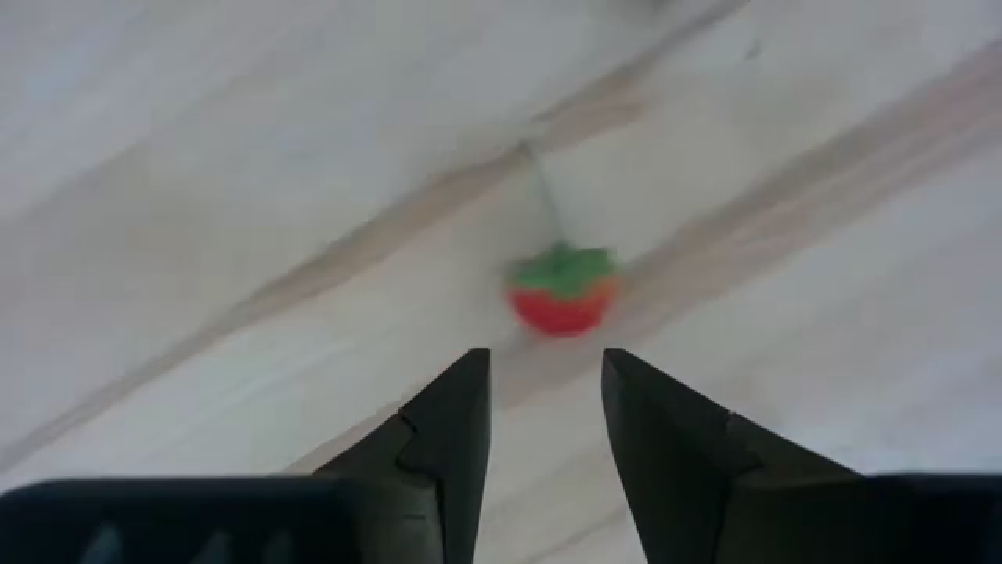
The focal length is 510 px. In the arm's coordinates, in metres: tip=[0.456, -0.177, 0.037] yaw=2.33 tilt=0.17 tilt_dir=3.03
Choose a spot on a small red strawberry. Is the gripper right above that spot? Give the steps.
Small red strawberry: at (559, 293)
Where the gripper would land: (526, 327)
Error right in the image: about 0.010 m
Error up in the image: about 0.010 m
Image right, in the arm's axes = (cos(yaw), sin(yaw)) = (cos(2.33), sin(2.33)) = (-0.688, 0.725)
Image up, in the arm's axes = (-sin(yaw), cos(yaw)) = (-0.725, -0.688)
Move = error right * image right + error up * image up = 0.010 * (-0.688, 0.725) + 0.010 * (-0.725, -0.688) = (-0.014, 0.000) m
New position = tip + move = (0.456, -0.177) + (-0.014, 0.000) = (0.442, -0.177) m
Length of the move = sqrt((-0.014)^2 + 0.000^2) = 0.014 m
Lined up (within 0.02 m)? 0.014 < 0.02, so yes
